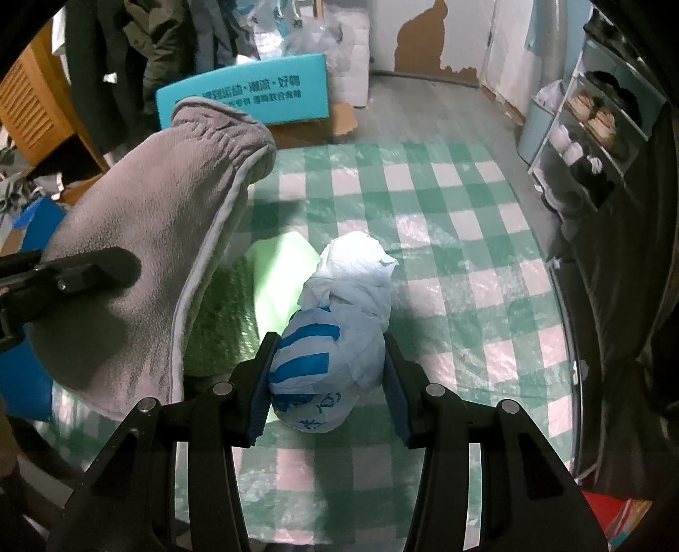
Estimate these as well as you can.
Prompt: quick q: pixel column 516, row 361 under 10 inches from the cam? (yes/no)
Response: yes

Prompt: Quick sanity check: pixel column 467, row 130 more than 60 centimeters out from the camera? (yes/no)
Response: yes

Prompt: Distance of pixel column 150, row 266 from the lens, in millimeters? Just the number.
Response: 108

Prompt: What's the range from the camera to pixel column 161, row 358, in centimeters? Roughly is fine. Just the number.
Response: 11

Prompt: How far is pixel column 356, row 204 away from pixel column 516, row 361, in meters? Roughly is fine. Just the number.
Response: 0.22

